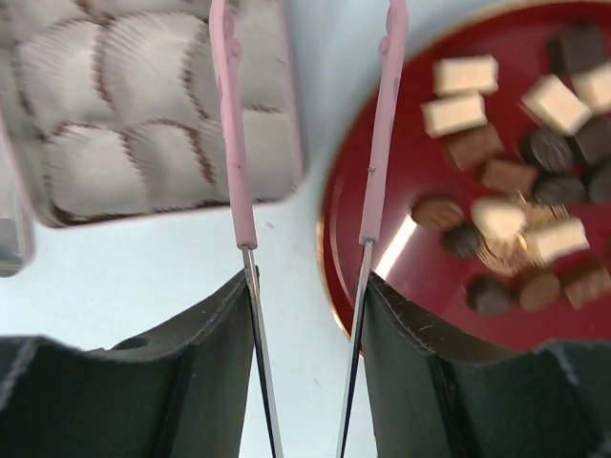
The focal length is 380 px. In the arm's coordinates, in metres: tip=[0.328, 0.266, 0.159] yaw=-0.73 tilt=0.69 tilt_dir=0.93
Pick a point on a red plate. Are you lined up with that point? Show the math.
Red plate: at (431, 279)
Spot straight below the gripper: (321, 222)
Error right in the picture ≈ 0.085 m
Error up in the picture ≈ -0.050 m
Picture right, in the arm's axes = (cos(yaw), sin(yaw)) = (cos(-0.73), sin(-0.73)) = (0.745, -0.667)
Picture up, in the arm's axes = (-sin(yaw), cos(yaw)) = (0.667, 0.745)
Move = error right × picture right + error up × picture up = 0.085 × (0.745, -0.667) + (-0.050) × (0.667, 0.745) = (0.030, -0.094) m
New position = tip + move = (0.328, 0.266) + (0.030, -0.094) = (0.358, 0.172) m
Distance to move = √(0.030² + (-0.094)²) = 0.099 m
Lined up (within 0.02 m)? 0.099 ≥ 0.02, so no
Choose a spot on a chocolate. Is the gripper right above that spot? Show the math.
Chocolate: at (470, 148)
Spot straight below the gripper: (321, 222)
Error right in the picture ≈ 0.100 m
Error up in the picture ≈ 0.050 m
Picture right, in the arm's axes = (cos(yaw), sin(yaw)) = (cos(-0.73), sin(-0.73)) = (0.745, -0.667)
Picture up, in the arm's axes = (-sin(yaw), cos(yaw)) = (0.667, 0.745)
Move = error right × picture right + error up × picture up = 0.100 × (0.745, -0.667) + 0.050 × (0.667, 0.745) = (0.108, -0.029) m
New position = tip + move = (0.328, 0.266) + (0.108, -0.029) = (0.436, 0.237) m
Distance to move = √(0.108² + (-0.029)²) = 0.112 m
Lined up (within 0.02 m)? 0.112 ≥ 0.02, so no
